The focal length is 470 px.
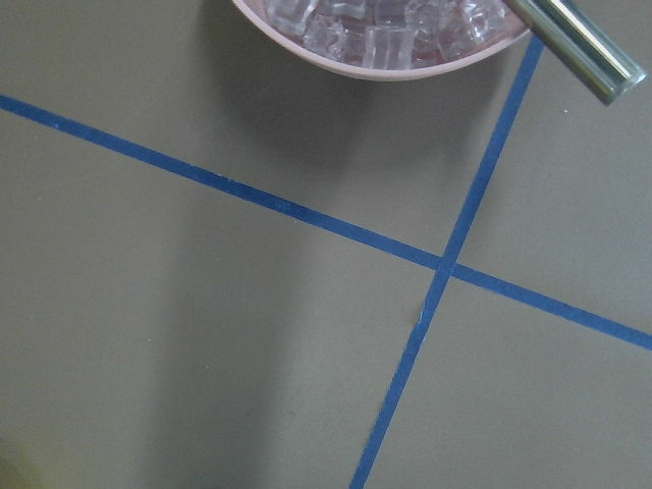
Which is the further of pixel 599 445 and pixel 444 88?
pixel 599 445

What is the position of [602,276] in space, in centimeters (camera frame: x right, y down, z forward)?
(19.8, 2.4, 33.7)

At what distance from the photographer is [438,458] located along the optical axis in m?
0.355

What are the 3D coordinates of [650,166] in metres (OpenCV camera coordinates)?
(0.227, -0.053, 0.328)

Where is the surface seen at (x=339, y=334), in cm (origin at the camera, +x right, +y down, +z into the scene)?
(1.0, 6.8, 34.8)

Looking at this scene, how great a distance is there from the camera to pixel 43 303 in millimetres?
353

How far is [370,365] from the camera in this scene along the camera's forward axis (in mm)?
349

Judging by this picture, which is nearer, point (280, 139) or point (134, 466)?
point (280, 139)

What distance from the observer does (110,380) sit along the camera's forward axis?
357 mm

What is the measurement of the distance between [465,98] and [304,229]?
5.74 inches

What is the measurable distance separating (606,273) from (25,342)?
43.4cm

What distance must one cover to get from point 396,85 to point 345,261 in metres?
0.129

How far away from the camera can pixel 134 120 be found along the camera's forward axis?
33.7cm

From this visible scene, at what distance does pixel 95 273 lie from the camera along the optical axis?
349 millimetres

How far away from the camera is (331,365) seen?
351 mm

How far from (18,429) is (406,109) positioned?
38.2 cm

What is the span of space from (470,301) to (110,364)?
0.273m

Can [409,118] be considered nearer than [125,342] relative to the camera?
Yes

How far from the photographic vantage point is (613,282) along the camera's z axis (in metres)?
0.337

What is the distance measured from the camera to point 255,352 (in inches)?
13.84

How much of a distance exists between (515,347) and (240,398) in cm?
20.8
